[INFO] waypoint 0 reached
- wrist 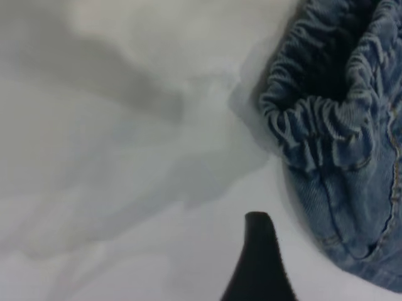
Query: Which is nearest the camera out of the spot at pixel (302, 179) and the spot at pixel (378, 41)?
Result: The spot at pixel (378, 41)
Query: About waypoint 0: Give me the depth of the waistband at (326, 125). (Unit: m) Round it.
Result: 0.14 meters
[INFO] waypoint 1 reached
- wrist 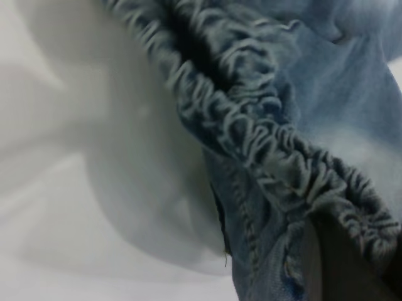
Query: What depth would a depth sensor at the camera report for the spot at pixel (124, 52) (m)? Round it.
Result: 0.20 meters
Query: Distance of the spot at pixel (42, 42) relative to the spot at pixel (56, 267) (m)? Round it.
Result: 0.12 meters
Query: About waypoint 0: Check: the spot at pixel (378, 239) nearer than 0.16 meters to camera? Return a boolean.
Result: False
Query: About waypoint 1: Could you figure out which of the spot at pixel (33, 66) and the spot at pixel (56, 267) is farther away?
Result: The spot at pixel (56, 267)
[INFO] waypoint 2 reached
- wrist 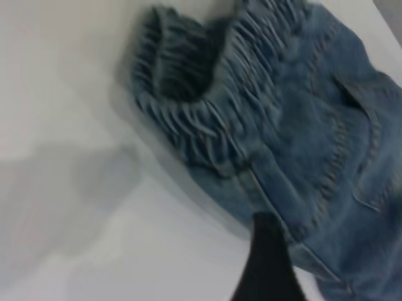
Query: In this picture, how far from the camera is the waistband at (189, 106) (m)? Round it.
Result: 0.19 meters
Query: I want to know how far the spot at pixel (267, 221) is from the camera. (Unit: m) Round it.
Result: 0.12 meters
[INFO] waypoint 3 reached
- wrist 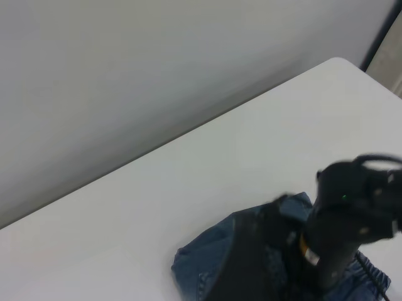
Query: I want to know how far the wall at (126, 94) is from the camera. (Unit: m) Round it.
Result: 0.66 meters
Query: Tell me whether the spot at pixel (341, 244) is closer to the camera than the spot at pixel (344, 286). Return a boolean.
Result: True
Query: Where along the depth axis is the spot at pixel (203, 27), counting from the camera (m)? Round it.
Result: 0.66 meters
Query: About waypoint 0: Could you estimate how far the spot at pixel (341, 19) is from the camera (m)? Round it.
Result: 0.15 meters
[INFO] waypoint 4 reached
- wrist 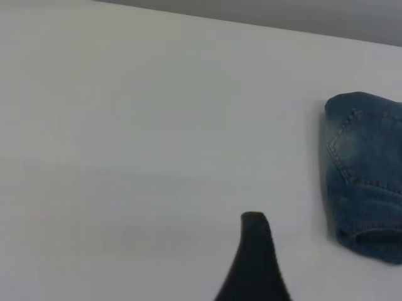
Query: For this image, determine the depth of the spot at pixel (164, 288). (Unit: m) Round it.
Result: 0.41 meters
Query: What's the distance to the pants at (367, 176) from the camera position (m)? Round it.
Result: 0.51 meters
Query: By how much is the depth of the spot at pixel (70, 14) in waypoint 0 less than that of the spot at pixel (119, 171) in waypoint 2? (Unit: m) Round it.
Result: 0.10 meters
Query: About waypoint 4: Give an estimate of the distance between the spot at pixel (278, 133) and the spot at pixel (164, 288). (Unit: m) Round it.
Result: 0.27 meters
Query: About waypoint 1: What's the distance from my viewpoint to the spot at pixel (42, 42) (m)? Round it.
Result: 0.17 meters
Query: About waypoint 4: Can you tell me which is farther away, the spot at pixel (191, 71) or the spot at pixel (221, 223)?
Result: The spot at pixel (191, 71)
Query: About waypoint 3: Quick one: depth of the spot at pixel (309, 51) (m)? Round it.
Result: 0.97 meters
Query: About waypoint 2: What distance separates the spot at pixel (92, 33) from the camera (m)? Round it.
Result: 0.19 meters
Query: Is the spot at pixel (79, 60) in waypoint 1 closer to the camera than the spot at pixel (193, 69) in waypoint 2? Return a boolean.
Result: True
